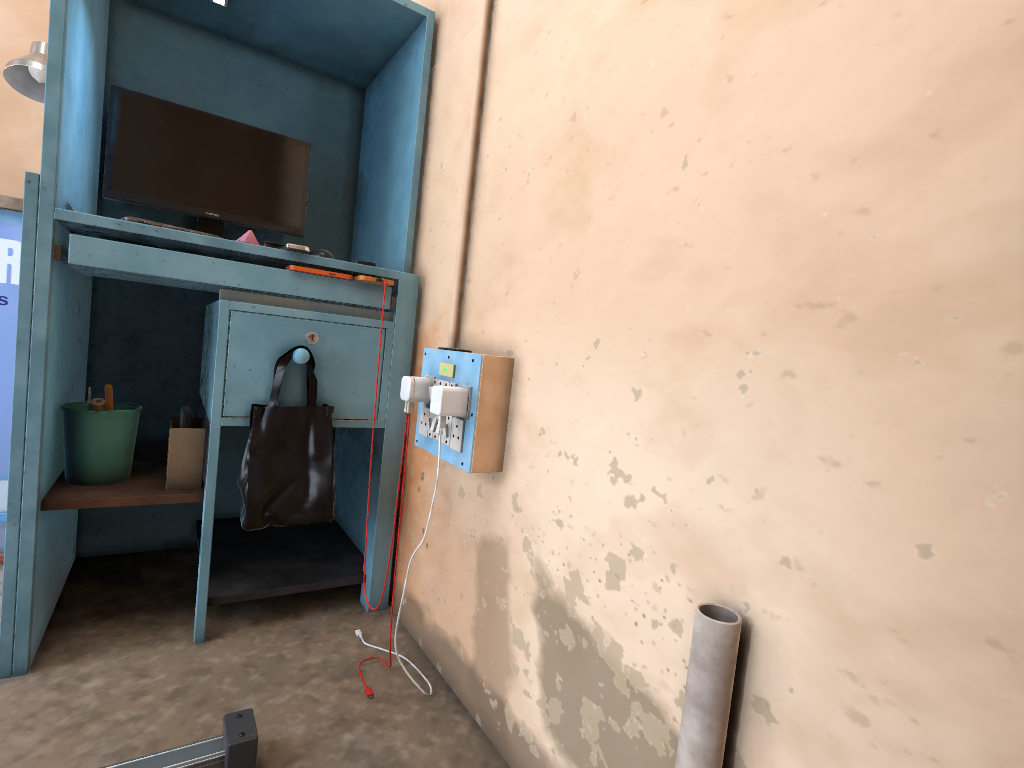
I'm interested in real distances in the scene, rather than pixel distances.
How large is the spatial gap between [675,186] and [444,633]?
894 mm

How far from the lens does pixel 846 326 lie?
1.472ft

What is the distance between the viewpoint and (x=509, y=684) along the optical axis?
0.835m

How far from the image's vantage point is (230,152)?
1333mm

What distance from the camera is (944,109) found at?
400 mm

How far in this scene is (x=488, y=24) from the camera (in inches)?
39.96

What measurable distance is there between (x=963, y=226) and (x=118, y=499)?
49.66 inches

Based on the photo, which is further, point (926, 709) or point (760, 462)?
point (760, 462)

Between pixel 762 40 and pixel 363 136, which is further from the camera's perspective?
pixel 363 136

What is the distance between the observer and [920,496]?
1.305ft

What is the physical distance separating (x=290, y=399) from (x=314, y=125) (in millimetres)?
923

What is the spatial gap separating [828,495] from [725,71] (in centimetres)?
45.0

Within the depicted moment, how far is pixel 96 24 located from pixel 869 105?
147.0 cm

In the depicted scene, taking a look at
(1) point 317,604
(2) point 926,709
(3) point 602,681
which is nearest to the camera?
(2) point 926,709

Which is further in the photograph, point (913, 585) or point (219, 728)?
point (219, 728)

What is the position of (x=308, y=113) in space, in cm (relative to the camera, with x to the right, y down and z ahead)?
(-59.5, -79.1, 153.4)

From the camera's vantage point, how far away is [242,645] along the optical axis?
1056 millimetres

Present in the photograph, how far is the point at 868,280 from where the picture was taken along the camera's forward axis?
43.6 centimetres

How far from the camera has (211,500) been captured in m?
1.033

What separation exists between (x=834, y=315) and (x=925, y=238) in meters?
0.083

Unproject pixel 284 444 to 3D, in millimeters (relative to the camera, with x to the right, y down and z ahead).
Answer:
(-459, 122, 1057)

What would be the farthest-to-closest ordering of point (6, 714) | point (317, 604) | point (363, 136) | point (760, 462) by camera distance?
point (363, 136)
point (317, 604)
point (6, 714)
point (760, 462)

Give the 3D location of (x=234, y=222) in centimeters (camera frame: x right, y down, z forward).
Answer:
(-71.2, -41.4, 134.5)
